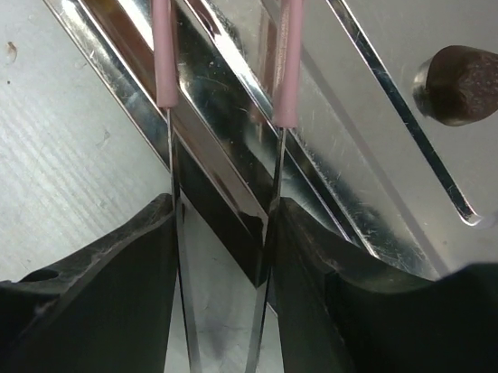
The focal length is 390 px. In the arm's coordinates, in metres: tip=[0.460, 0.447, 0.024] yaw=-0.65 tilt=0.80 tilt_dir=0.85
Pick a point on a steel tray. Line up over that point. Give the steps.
Steel tray: pixel (143, 116)
Going straight down, the gripper lands at: (223, 201)
Error right in the image ≈ -0.030 m
Error up in the image ≈ 0.033 m
Image right, in the arm's axes = (cos(yaw), sin(yaw)) = (cos(-0.65), sin(-0.65)) = (0.796, -0.605)
Image up, in the arm's axes = (-sin(yaw), cos(yaw)) = (0.605, 0.796)
Move = error right · image right + error up · image up = -0.030 · (0.796, -0.605) + 0.033 · (0.605, 0.796) = (-0.004, 0.044) m
New position = tip + move = (0.460, 0.447) + (-0.004, 0.044) = (0.456, 0.491) m
Length of the move = √((-0.004)² + 0.044²) = 0.044 m
Lined up already (within 0.02 m)? 0.044 ≥ 0.02, so no
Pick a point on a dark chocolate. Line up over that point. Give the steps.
Dark chocolate: pixel (474, 84)
Going straight down, the gripper lands at: (223, 201)
Error right in the image ≈ 0.093 m
Error up in the image ≈ 0.046 m
Image right, in the arm's axes = (cos(yaw), sin(yaw)) = (cos(-0.65), sin(-0.65)) = (0.796, -0.605)
Image up, in the arm's axes = (-sin(yaw), cos(yaw)) = (0.605, 0.796)
Move = error right · image right + error up · image up = 0.093 · (0.796, -0.605) + 0.046 · (0.605, 0.796) = (0.102, -0.020) m
New position = tip + move = (0.460, 0.447) + (0.102, -0.020) = (0.562, 0.427) m
Length of the move = √(0.102² + (-0.020)²) = 0.104 m
Lined up already (within 0.02 m)? 0.104 ≥ 0.02, so no
